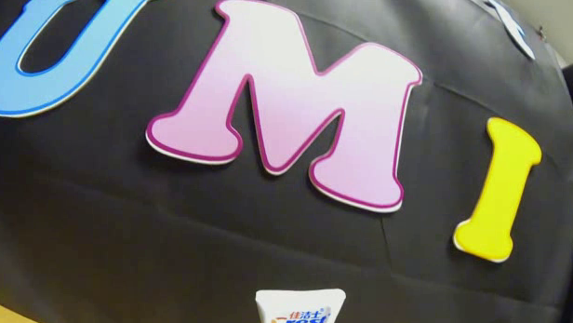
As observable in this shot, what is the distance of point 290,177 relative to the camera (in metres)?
0.372

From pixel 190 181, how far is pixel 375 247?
0.264 m

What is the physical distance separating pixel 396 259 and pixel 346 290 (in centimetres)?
9.2

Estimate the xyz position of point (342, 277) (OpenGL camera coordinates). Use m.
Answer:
(0.076, -0.175, -0.366)

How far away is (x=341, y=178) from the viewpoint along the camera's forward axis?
386 mm

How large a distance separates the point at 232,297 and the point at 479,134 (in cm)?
52.1

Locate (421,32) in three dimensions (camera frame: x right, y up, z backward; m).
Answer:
(0.254, 0.311, -0.503)

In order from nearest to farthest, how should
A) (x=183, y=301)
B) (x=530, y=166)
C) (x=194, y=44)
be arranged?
(x=183, y=301), (x=194, y=44), (x=530, y=166)

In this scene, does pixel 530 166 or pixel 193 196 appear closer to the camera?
pixel 193 196

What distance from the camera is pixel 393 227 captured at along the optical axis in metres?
0.394

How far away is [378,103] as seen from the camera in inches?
16.74

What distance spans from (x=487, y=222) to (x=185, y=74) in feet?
1.801

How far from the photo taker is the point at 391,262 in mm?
384

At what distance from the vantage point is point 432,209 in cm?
41.5

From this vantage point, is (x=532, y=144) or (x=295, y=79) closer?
(x=295, y=79)

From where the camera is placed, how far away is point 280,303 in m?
0.117

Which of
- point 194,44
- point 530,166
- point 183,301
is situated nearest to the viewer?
point 183,301

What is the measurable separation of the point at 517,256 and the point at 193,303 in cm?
61.4

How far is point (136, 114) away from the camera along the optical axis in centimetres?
34.0

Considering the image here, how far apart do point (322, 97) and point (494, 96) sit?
39.4 cm

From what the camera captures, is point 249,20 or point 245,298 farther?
point 249,20

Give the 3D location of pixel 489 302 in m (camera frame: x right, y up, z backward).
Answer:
(0.399, -0.282, -0.416)

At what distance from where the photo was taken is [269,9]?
418 mm
